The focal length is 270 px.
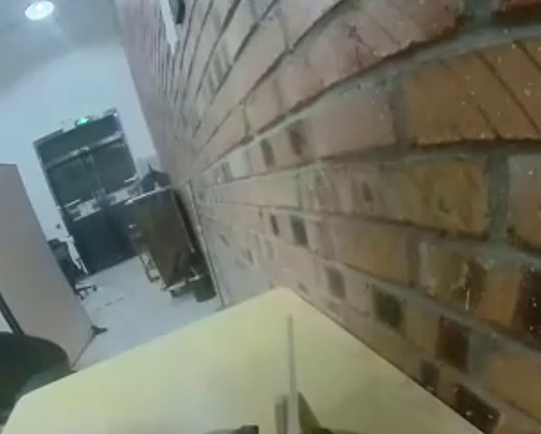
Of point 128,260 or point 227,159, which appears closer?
point 227,159

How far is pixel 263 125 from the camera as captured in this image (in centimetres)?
40.6

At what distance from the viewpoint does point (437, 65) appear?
0.15m

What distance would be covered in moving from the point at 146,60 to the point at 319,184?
1746mm

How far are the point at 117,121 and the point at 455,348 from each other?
246.63 inches

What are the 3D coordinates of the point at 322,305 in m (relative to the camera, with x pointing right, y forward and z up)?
(0.083, 0.406, -0.136)

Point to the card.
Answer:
(292, 407)

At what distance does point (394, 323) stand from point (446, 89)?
0.695ft

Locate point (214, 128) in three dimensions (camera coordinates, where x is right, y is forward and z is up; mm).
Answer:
(-131, 662, 212)

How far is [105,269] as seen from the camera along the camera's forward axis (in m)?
5.10

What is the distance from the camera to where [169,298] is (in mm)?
2729

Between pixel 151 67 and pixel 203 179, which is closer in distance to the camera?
pixel 203 179

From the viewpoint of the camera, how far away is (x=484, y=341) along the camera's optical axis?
0.15 metres

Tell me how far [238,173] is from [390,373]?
48.5 cm

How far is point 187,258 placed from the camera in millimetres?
2629

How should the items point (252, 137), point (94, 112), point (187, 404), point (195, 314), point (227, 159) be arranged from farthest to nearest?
point (94, 112) > point (195, 314) > point (227, 159) > point (252, 137) > point (187, 404)

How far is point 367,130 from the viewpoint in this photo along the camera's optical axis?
22.1 centimetres

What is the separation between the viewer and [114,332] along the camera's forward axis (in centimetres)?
225.6
